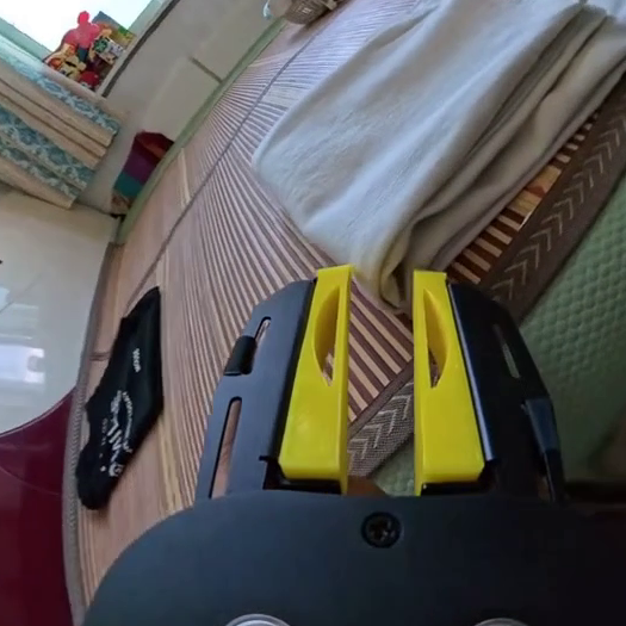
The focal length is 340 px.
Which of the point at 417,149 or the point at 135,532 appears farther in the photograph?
the point at 135,532

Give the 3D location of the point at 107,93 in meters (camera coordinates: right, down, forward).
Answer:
(-1.411, -1.341, 1.690)

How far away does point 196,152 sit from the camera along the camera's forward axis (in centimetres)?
125.0

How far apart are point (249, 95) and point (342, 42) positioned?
500 mm

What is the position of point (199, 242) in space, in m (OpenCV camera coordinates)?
(-0.257, -0.151, 0.726)

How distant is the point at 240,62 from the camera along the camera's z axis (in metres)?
1.72

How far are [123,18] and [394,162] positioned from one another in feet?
9.01

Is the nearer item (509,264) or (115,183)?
(509,264)

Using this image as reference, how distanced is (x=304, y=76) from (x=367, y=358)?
693mm

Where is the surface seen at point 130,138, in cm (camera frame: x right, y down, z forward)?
(-128.3, -111.0, 192.1)

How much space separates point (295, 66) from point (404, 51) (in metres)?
0.60

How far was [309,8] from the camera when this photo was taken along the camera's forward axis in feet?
3.05

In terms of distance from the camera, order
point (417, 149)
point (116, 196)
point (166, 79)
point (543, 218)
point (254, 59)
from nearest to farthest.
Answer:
point (543, 218) → point (417, 149) → point (254, 59) → point (166, 79) → point (116, 196)

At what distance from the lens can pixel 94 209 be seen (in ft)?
6.87

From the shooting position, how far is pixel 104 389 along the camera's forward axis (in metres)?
0.88

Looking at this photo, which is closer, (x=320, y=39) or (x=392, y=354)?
(x=392, y=354)

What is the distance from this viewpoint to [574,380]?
0.652 feet

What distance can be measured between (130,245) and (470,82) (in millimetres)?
1743

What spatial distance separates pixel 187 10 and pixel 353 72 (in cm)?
215.7

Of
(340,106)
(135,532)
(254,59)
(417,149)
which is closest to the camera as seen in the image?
(417,149)

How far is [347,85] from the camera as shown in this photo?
13.74 inches

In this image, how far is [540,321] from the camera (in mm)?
210

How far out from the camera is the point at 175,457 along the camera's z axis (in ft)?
1.60
